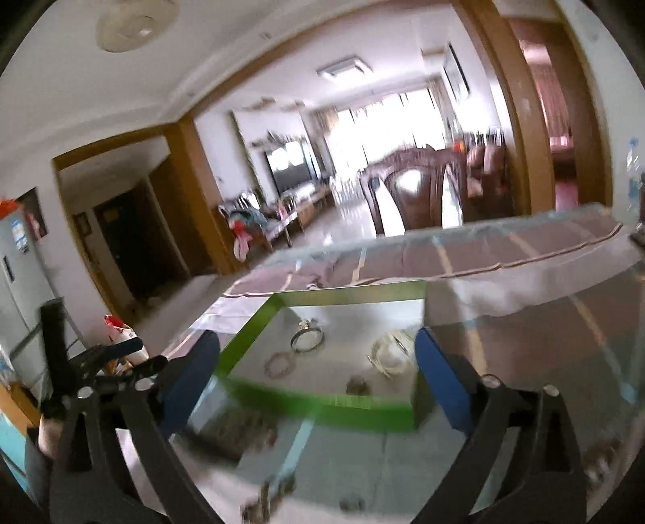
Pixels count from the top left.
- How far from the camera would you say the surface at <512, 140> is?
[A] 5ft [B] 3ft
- [A] 5ft
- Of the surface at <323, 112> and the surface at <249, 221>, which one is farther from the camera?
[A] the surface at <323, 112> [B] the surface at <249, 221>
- [A] the surface at <323, 112>
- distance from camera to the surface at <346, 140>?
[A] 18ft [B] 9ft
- [A] 18ft
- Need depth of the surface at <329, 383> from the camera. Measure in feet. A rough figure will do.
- 1ft.
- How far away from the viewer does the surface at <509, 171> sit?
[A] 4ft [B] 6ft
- [B] 6ft
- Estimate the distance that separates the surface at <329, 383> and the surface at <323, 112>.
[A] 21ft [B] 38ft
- [A] 21ft
